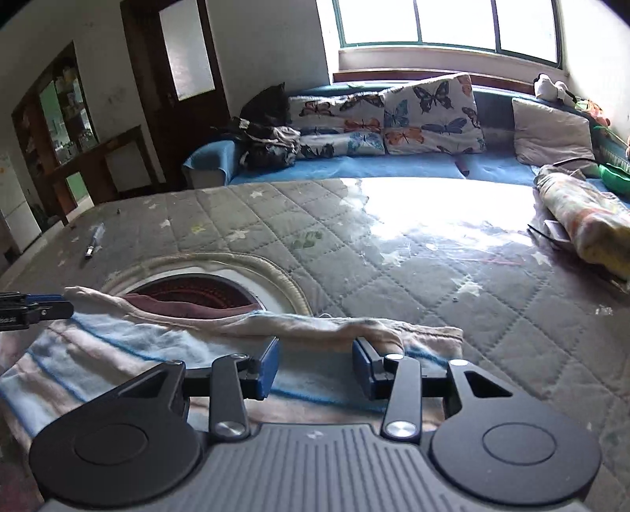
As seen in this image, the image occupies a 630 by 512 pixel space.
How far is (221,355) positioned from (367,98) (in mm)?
1691

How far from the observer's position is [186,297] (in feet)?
0.871

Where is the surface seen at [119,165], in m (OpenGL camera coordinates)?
(-2.047, 1.127, -2.407)

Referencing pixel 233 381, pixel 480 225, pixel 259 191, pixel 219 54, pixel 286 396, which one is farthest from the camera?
pixel 219 54

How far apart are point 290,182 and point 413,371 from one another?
0.392 meters

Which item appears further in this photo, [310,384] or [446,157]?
[446,157]

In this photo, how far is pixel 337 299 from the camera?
23.1 centimetres

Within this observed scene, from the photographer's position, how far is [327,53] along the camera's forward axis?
154.5cm

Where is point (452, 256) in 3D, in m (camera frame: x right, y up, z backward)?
(0.127, 0.015, -0.250)

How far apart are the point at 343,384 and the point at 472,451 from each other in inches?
4.66

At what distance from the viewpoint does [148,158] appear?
91.46 inches

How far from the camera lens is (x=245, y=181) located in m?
1.334

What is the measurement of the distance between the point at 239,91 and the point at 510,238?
214.2 cm

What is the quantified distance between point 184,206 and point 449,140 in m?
1.493

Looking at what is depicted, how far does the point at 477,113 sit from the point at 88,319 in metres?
1.880

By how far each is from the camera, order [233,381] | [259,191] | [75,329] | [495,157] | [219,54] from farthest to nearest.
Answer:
[219,54] > [495,157] > [259,191] > [75,329] > [233,381]

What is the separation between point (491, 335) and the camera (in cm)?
17.9

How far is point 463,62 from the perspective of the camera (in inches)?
66.27

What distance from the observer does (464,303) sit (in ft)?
0.677

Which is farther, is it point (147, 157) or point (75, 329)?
point (147, 157)

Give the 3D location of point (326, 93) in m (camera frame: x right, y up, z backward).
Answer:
(0.071, 1.131, -1.601)

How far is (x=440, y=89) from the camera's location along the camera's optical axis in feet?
4.292

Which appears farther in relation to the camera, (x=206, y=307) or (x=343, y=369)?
(x=206, y=307)
